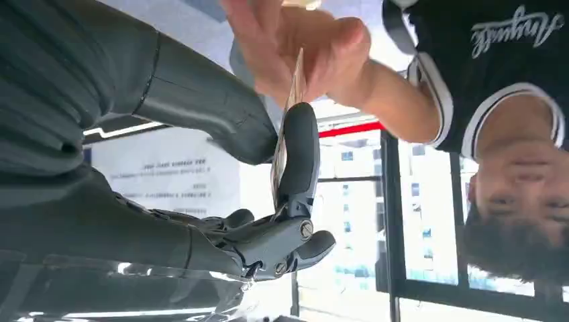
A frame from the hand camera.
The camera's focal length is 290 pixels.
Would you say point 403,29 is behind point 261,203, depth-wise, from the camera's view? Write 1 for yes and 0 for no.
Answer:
0
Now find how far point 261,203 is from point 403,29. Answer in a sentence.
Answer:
The distance is about 3.01 meters.
